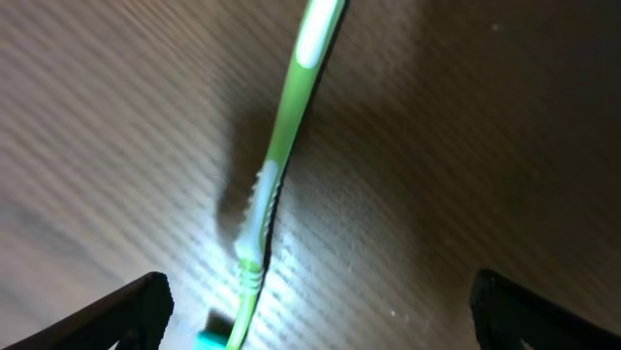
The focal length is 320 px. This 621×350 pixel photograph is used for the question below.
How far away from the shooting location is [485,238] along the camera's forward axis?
4.46 inches

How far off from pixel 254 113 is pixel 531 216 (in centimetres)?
10.4

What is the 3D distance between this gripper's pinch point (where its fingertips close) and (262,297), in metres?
0.04

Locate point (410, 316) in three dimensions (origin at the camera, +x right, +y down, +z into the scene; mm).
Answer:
(38, 55, 123)

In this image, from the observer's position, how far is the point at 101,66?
113 mm

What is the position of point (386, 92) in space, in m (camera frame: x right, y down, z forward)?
(0.025, -0.028, 0.106)

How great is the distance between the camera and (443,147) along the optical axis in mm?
108

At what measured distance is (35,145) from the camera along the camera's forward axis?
4.79 inches

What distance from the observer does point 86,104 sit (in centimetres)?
11.6

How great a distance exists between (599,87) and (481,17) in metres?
0.04

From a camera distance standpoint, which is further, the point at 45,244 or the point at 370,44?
the point at 45,244

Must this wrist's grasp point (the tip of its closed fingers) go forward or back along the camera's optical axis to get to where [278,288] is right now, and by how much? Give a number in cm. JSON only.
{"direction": "forward", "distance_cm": 3.0}

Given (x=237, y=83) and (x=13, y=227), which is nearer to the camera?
(x=237, y=83)

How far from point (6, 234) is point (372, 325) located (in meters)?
0.16

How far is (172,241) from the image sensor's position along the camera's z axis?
125 mm

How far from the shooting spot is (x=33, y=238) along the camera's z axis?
13.1 cm

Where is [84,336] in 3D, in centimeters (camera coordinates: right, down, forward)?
(-4.6, 3.2, 6.2)

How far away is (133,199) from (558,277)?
163 millimetres

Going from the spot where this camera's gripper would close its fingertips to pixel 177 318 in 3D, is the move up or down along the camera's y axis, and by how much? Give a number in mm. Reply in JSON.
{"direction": "down", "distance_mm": 26}

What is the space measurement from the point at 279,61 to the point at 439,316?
0.367 feet

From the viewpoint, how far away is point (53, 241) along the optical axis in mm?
130

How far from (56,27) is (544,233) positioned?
0.19m

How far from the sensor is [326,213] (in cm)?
11.7

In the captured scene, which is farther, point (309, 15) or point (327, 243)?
point (327, 243)

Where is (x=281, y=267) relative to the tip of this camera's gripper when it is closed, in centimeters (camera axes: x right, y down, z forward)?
(-1.1, 0.2, 2.8)
